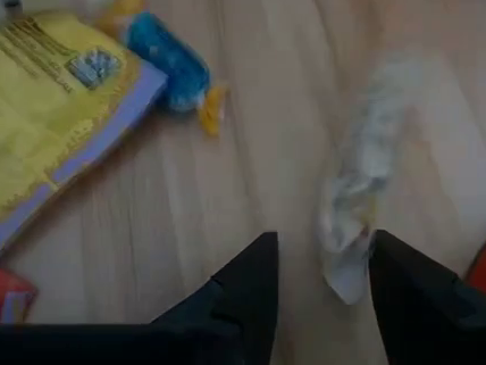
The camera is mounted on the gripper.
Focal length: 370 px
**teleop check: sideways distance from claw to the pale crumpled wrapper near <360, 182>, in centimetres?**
right 1.5

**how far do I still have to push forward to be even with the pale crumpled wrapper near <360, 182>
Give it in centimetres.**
1.5

